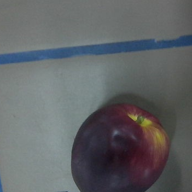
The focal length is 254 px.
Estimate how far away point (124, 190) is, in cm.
19.5
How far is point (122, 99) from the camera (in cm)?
24.6
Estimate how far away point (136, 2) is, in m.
0.230
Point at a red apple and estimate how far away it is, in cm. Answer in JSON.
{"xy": [119, 162], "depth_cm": 19.0}
